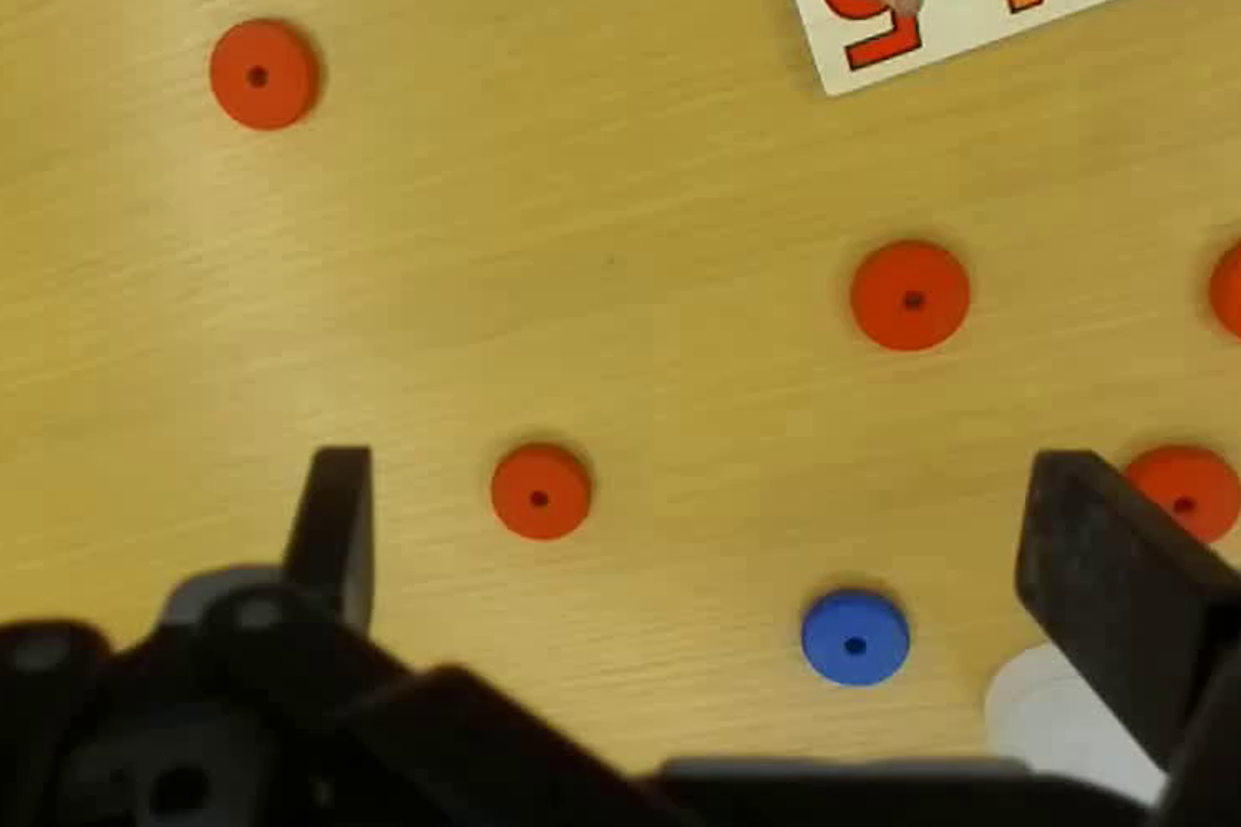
Is the blue disc lost if only the left half of the frame is kept?
[a] no
[b] yes
Answer: [b] yes
To remove the blue disc from the shot by discarding one half, left or right, which half goes?
[a] left
[b] right
Answer: [b] right
